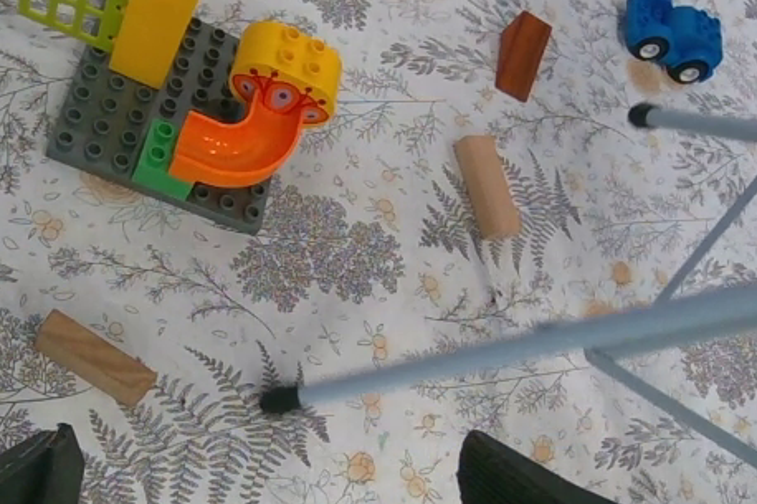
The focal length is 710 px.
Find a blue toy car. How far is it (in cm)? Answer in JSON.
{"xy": [671, 33], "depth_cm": 61.3}
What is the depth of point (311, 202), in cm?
45.3
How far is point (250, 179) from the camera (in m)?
0.39
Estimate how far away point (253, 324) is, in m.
0.41
